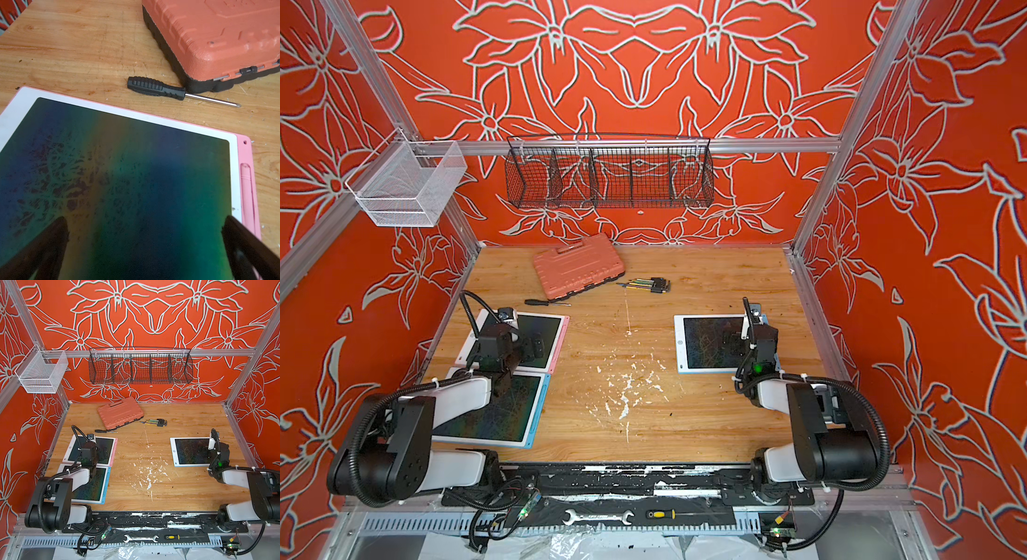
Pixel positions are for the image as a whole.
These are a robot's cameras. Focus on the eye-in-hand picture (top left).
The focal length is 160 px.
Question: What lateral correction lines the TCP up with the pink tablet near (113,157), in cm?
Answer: Left by 3.2 cm

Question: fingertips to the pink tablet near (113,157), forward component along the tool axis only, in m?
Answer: 0.071 m

